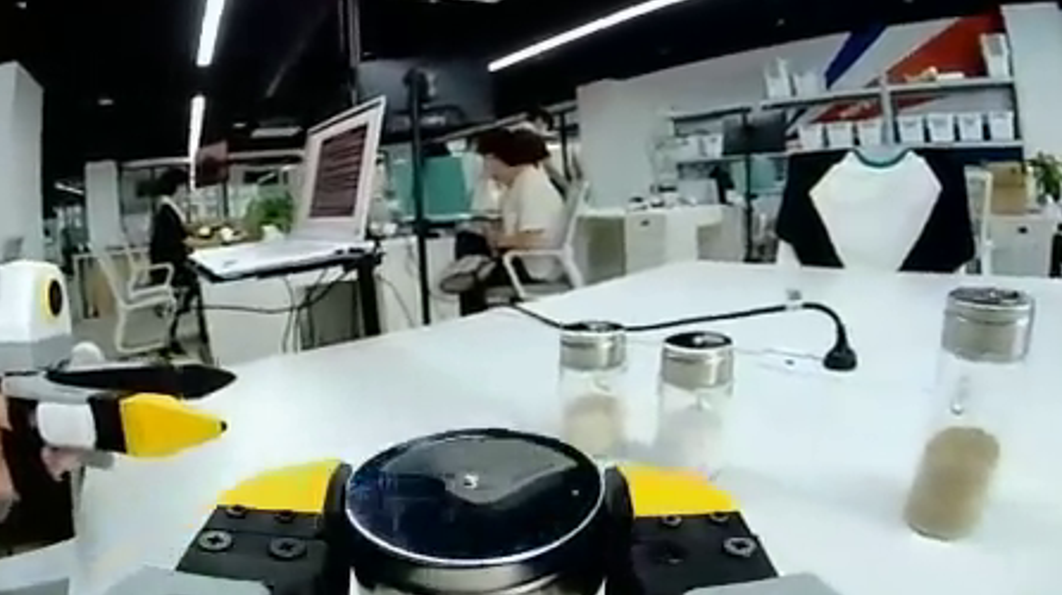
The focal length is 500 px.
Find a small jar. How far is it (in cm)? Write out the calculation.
Position in the image: (591, 351)
Endpoints: (560, 390), (625, 390)
Size in pixels = 625 - 560 = 65 px
Real size ≈ 4.2 cm
Distance from the camera = focal length × real size / size in pixels = 500 × 4.2 / 65 = 32.3 cm
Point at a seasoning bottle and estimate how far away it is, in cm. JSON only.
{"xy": [698, 355], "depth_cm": 25.4}
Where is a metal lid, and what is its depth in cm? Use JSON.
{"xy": [479, 527], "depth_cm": 8.5}
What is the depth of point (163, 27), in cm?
333.5
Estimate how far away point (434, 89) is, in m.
2.075
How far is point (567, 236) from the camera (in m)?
2.378
